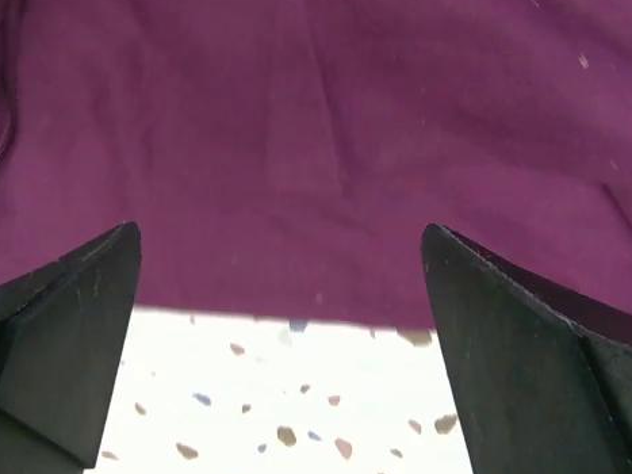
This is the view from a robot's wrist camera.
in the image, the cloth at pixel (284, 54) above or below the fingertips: above
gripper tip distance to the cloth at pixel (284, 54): 14.1 cm
